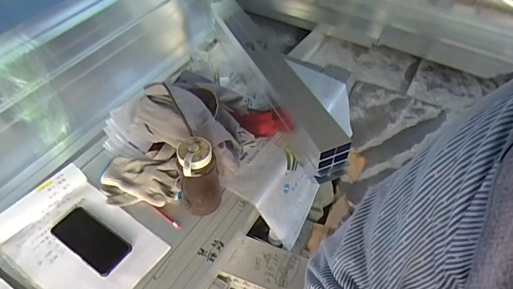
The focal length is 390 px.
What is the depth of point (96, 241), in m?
0.776
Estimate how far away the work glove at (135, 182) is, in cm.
86.7
